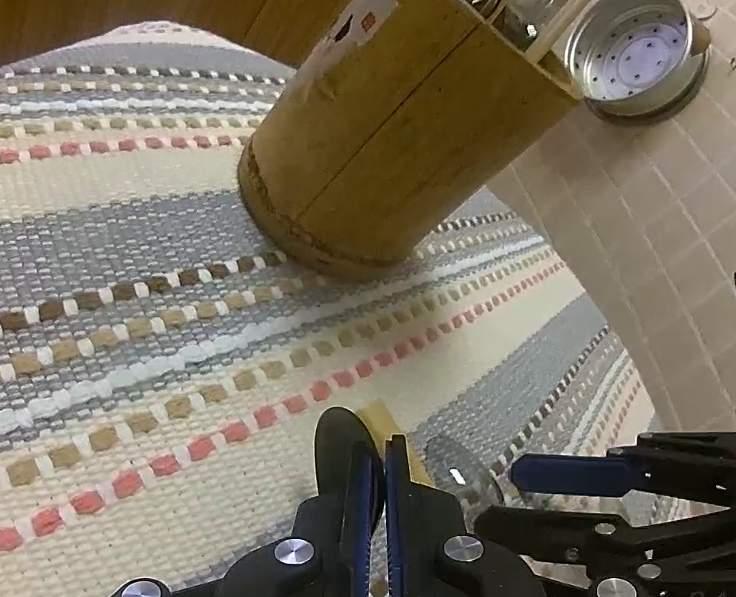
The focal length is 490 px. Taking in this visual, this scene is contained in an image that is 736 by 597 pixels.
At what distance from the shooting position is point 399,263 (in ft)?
0.73

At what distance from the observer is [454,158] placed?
16.2 cm

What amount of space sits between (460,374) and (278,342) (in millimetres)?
95

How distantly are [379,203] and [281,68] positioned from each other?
0.581ft

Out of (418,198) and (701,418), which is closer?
(418,198)

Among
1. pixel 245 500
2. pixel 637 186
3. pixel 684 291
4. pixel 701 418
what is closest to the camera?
pixel 245 500

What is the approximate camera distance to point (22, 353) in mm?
111

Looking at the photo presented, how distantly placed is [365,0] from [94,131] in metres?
0.12

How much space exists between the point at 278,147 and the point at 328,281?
5.9 centimetres

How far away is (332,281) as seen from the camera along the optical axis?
20.7cm

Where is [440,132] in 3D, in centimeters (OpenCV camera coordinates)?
(2.3, -5.5, 15.4)

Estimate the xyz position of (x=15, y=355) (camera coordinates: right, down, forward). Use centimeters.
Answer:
(-9.8, 1.4, 11.0)

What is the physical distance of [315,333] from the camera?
185 millimetres

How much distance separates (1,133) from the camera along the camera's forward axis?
139mm

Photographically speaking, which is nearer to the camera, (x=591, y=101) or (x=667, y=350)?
(x=667, y=350)

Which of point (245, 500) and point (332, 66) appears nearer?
point (245, 500)

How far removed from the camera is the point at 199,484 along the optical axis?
0.12m

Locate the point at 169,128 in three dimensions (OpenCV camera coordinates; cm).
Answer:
(-8.8, -7.7, 19.6)

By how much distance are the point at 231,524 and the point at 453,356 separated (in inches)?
5.44

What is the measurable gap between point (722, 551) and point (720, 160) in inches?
25.79

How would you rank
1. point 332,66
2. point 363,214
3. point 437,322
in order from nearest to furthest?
1. point 332,66
2. point 363,214
3. point 437,322

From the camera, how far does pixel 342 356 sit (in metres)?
0.19

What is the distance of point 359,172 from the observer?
169 millimetres
